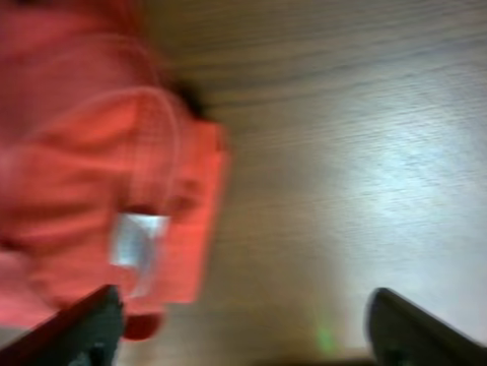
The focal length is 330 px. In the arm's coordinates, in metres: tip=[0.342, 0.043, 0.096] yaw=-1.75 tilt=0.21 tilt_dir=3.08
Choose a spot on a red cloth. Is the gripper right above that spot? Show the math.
Red cloth: at (63, 142)
Going straight down, the gripper lands at: (241, 130)
Error right in the image ≈ -0.088 m
Error up in the image ≈ 0.003 m
Image right, in the arm's axes = (cos(yaw), sin(yaw)) = (cos(-1.75), sin(-1.75)) = (-0.178, -0.984)
Image up, in the arm's axes = (-sin(yaw), cos(yaw)) = (0.984, -0.178)
Move = error right × image right + error up × image up = -0.088 × (-0.178, -0.984) + 0.003 × (0.984, -0.178) = (0.019, 0.086) m
Target = tip + move = (0.342, 0.043) + (0.019, 0.086) = (0.361, 0.129) m
Distance to move = √(0.019² + 0.086²) = 0.088 m
Lined up (within 0.02 m)? 0.088 ≥ 0.02, so no
